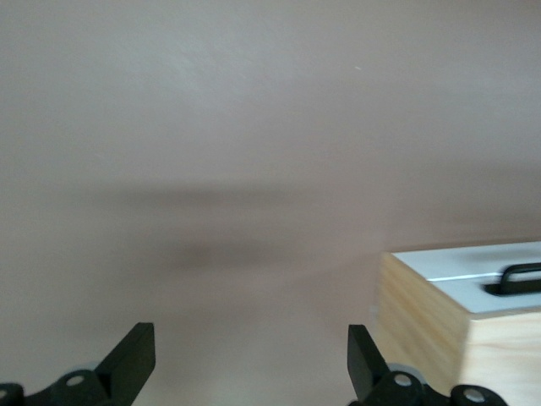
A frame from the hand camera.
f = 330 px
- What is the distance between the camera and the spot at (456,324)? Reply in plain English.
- The range from the camera to the spot at (456,324) is 15.4 inches.
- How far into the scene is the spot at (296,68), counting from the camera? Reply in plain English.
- The camera is separated from the spot at (296,68) by 17.8 inches.
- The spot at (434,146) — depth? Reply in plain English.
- The spot at (434,146) lies at roughly 20.6 inches from the camera.
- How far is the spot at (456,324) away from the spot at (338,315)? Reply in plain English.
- The spot at (456,324) and the spot at (338,315) are 8.5 inches apart.
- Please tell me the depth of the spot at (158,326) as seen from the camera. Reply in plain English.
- The spot at (158,326) has a depth from the camera of 20.2 inches.
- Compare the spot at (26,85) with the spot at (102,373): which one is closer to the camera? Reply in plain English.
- Between the spot at (26,85) and the spot at (102,373), the lens is nearest to the spot at (102,373).
